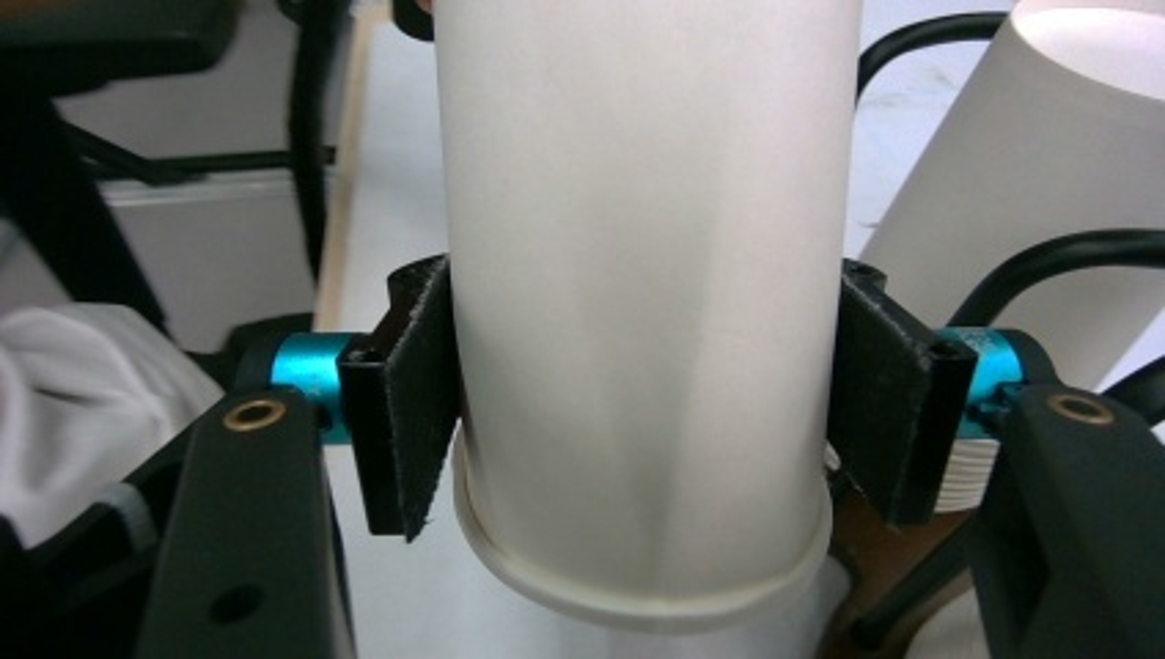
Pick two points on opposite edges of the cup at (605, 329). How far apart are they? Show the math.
Real size ≈ 5.6 cm
Edge pixels: (457, 329), (833, 329)
Apparent size = 833 - 457 = 376 px
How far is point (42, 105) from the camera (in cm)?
32.9
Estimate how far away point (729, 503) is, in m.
0.09
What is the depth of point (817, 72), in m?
0.07
